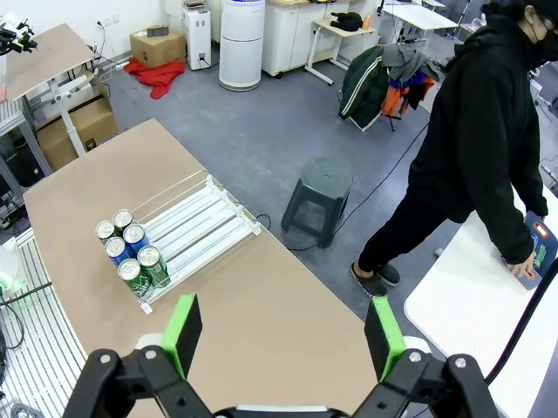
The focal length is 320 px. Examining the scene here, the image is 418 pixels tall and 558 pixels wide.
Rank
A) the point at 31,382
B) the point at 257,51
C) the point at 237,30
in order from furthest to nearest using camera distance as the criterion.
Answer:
1. the point at 257,51
2. the point at 237,30
3. the point at 31,382

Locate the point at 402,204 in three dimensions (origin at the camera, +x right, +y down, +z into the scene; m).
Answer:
(0.502, -0.052, 1.210)

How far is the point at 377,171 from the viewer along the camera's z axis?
2301 millimetres

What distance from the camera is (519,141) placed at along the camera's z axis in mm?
694

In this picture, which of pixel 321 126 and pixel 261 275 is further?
pixel 321 126

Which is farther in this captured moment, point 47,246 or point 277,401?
point 47,246

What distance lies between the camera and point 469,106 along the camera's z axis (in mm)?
661

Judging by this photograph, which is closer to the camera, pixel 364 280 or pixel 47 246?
pixel 47 246

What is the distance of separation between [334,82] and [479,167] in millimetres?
2607

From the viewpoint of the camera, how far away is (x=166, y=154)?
3.326 ft

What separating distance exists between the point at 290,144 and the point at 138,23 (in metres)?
2.422

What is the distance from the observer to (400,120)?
107.86 inches

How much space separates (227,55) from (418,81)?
1.576 metres

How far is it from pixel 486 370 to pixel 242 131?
223.0cm

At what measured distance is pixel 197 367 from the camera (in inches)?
25.47

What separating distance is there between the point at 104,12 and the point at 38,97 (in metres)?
1.147

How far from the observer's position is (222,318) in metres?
0.723

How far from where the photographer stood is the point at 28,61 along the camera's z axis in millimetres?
1433

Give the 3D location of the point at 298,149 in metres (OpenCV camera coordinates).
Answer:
(0.153, -0.513, 2.345)

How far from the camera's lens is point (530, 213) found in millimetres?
909

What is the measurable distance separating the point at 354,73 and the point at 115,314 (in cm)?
220.3

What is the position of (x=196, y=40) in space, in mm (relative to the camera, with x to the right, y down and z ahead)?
(-776, -1678, 2596)

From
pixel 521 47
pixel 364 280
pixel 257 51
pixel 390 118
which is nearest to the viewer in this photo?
pixel 521 47
